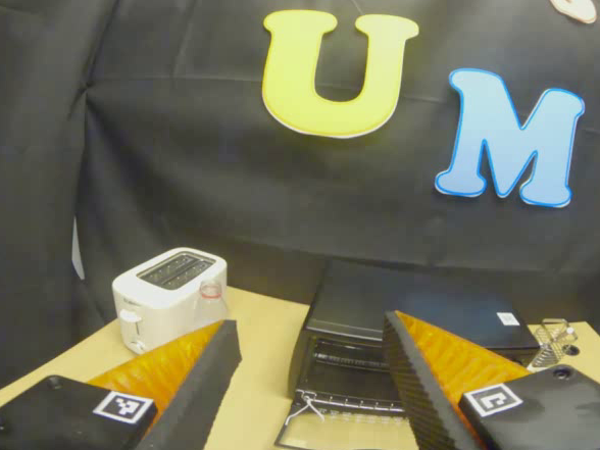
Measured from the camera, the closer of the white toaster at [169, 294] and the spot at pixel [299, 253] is the white toaster at [169, 294].
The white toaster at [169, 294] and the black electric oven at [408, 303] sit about 375 millimeters from each other.
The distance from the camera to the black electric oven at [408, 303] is 477 millimeters.
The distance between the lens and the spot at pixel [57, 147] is 661 millimeters.
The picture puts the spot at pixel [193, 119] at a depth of 724 millimeters.
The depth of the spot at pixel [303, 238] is 766 millimeters.
